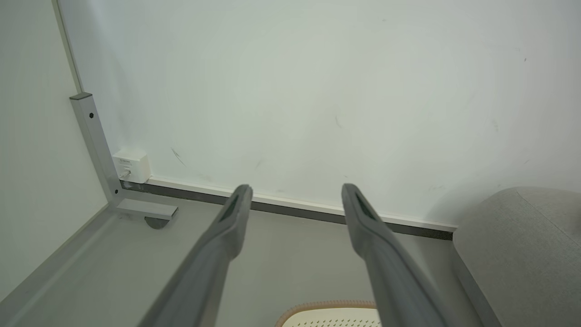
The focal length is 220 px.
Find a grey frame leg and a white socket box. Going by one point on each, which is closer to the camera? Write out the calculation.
Grey frame leg: at (97, 145), depth ≈ 49.8 cm
White socket box: at (132, 167), depth ≈ 64.6 cm
Depths: 49.8 < 64.6
Closer to the camera: grey frame leg
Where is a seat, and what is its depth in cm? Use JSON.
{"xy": [522, 254], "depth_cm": 42.8}
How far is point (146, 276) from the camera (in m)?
0.510
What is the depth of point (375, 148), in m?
0.617
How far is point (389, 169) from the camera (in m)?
0.647
